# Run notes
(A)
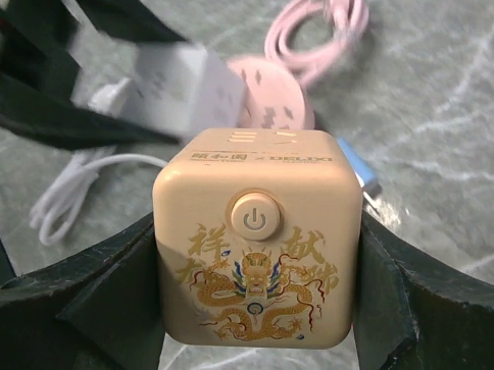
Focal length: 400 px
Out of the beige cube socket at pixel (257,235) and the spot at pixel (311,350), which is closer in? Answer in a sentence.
Of the beige cube socket at pixel (257,235) and the spot at pixel (311,350), the one in front from the camera's view is the beige cube socket at pixel (257,235).
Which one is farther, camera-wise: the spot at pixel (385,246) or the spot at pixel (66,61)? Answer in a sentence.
Between the spot at pixel (385,246) and the spot at pixel (66,61), the object deeper in the scene is the spot at pixel (66,61).
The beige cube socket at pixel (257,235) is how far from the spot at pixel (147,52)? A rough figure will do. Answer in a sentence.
A straight line from the spot at pixel (147,52) to the beige cube socket at pixel (257,235) would be 208 millimetres long.
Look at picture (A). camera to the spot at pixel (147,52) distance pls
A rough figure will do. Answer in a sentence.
The spot at pixel (147,52) lies at roughly 272 millimetres from the camera.
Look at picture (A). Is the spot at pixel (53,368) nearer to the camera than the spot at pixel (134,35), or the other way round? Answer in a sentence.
Of the spot at pixel (134,35) and the spot at pixel (53,368), the lower depth value goes to the spot at pixel (53,368).
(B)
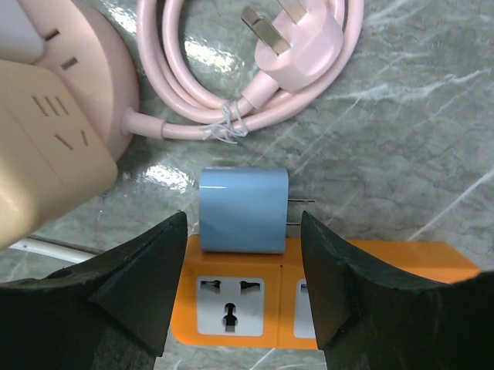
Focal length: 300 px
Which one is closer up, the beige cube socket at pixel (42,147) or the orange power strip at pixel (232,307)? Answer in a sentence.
Of the beige cube socket at pixel (42,147) and the orange power strip at pixel (232,307), nearest the camera position is the beige cube socket.
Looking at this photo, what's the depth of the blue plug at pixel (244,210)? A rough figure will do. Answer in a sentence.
The depth of the blue plug at pixel (244,210) is 142 millimetres.
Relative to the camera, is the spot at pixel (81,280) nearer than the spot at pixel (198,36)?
Yes.
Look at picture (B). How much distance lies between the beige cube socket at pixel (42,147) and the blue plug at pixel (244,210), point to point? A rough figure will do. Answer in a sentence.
The 3D distance between the beige cube socket at pixel (42,147) and the blue plug at pixel (244,210) comes to 82 millimetres.
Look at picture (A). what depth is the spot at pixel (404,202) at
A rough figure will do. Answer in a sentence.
Relative to the camera, the spot at pixel (404,202) sits at a depth of 294 millimetres.
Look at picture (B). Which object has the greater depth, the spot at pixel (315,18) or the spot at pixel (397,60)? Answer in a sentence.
Seen from the camera, of the spot at pixel (315,18) and the spot at pixel (397,60) the further one is the spot at pixel (397,60).
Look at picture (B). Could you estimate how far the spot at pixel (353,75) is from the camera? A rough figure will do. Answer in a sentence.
The spot at pixel (353,75) appears at a camera distance of 153 millimetres.
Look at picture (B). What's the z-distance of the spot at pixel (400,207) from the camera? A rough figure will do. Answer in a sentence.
The camera sees the spot at pixel (400,207) at a depth of 169 millimetres.
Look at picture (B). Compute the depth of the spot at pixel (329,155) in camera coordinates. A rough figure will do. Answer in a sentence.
In camera coordinates, the spot at pixel (329,155) has a depth of 163 millimetres.
